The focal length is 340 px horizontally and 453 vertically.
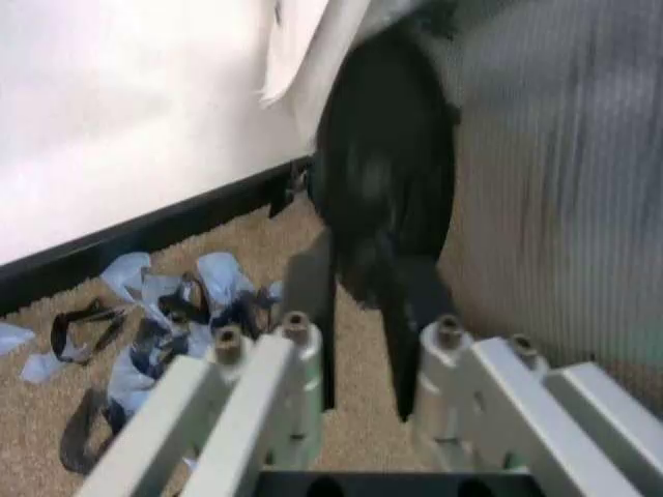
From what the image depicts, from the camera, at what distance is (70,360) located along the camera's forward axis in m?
0.34

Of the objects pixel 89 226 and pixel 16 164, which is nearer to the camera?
pixel 16 164

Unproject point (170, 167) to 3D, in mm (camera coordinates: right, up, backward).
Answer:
(-170, 66, -358)

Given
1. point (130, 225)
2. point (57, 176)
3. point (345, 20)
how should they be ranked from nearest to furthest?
1. point (345, 20)
2. point (57, 176)
3. point (130, 225)

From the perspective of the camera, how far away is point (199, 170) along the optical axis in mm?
387

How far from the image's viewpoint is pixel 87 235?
1.138 ft

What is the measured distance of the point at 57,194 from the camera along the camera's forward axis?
300 millimetres

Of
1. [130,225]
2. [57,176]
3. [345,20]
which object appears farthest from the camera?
[130,225]

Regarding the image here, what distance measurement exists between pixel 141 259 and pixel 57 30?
19.8 cm

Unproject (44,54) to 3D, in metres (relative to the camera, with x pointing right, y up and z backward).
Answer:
(-0.199, 0.101, -0.233)

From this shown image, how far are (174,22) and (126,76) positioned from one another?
0.05 meters

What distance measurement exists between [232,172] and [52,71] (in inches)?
7.81

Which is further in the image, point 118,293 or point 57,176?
point 118,293

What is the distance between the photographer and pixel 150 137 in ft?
1.06

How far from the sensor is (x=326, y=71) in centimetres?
26.0

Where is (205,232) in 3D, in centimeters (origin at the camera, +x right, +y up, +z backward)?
(-16.4, 1.7, -44.2)

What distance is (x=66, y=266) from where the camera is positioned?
34.4 cm

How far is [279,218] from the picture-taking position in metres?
0.49

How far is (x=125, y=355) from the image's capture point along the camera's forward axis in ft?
1.16

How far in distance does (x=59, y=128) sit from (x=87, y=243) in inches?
4.34

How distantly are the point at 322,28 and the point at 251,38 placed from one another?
110mm

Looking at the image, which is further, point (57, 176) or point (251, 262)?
point (251, 262)

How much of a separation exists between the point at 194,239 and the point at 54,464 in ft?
0.71
